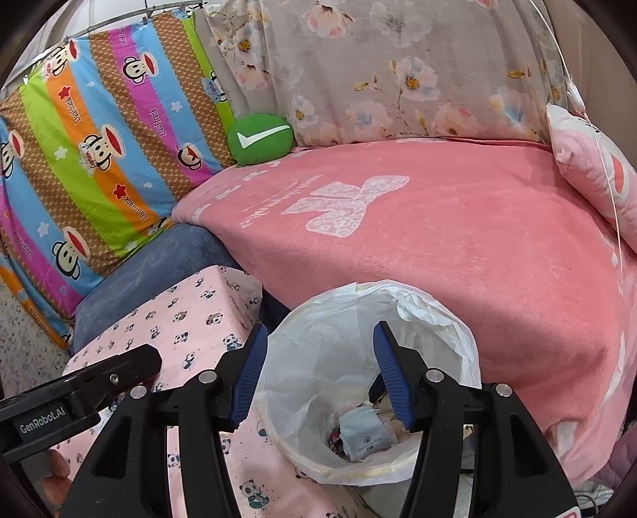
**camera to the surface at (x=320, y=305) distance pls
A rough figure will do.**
Approximately 34cm.

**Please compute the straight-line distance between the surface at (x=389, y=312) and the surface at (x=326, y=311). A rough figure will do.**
~9cm

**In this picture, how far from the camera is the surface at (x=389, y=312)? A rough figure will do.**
The depth is 34cm.

